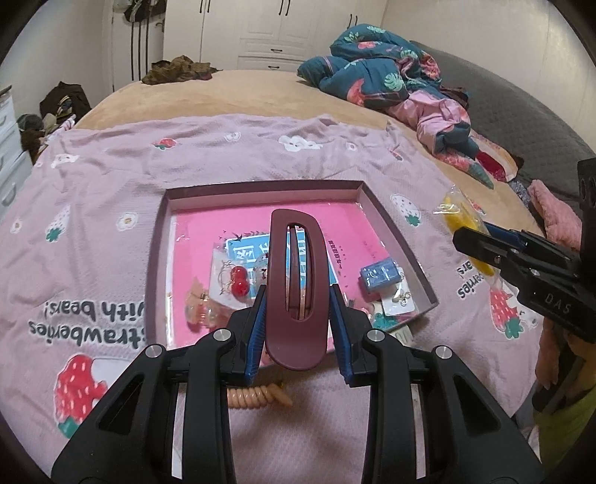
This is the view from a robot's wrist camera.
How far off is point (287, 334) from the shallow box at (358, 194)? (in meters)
The distance is about 0.316m.
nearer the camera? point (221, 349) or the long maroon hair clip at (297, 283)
point (221, 349)
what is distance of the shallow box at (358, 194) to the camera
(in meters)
0.371m, roughly.
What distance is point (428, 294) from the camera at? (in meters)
Point (428, 294) sits about 0.244m away.
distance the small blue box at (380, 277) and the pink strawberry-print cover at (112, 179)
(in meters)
My estimate is 0.447m.
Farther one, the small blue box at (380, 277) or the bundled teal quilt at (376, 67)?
That's the bundled teal quilt.
